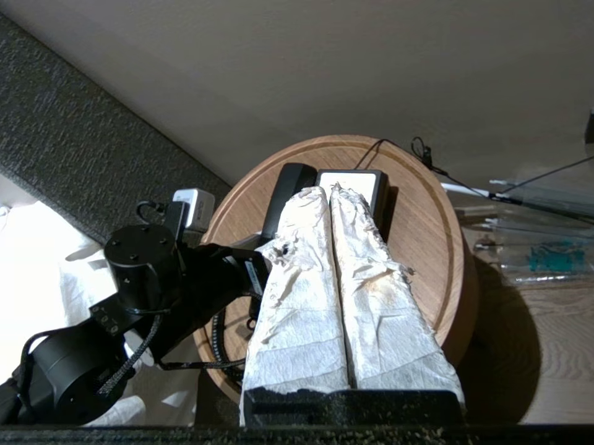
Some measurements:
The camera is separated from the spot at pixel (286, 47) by 57 cm.
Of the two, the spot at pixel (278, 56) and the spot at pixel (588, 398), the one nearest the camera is the spot at pixel (278, 56).
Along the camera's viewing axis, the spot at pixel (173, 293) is 34 cm out.
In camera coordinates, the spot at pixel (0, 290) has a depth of 70 cm.
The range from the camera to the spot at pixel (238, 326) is 56 cm.
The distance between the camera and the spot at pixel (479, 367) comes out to 91 cm.
